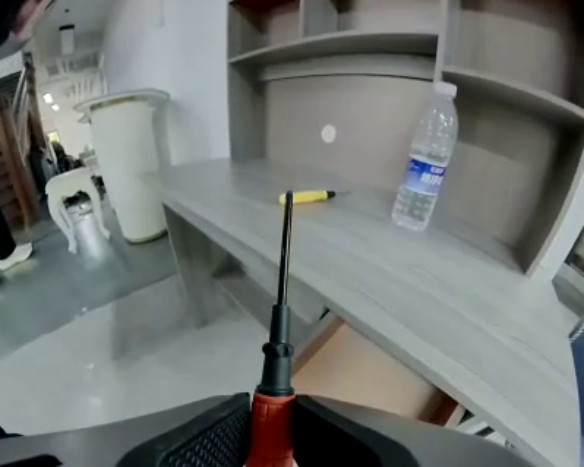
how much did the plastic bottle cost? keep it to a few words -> can't tell from the photo
I want the one farther from the camera, the red-handled screwdriver seen at column 278, row 335 or pixel column 438, row 275. -> pixel column 438, row 275
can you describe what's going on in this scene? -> a gripper is holding a tool with a long dark shaft upright in front of a grey wooden desk with shelves above it. a clear plastic bottle with a blue label and a small yellow-handled tool are on the desktop. off to the left there's a shiny floor, a white stool and a tall white rounded stand.
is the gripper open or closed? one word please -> closed
